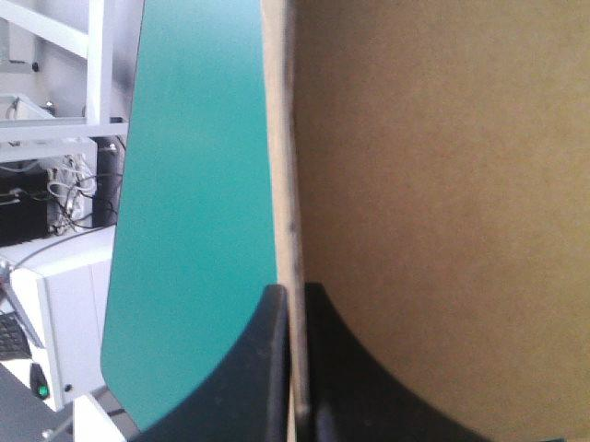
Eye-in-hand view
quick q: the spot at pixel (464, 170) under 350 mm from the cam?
Yes
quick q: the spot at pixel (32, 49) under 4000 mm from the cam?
Yes
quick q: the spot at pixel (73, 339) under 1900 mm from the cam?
Yes
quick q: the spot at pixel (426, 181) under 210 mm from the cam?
Yes
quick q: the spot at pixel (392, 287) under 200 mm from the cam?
Yes
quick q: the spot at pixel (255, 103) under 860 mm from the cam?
Yes
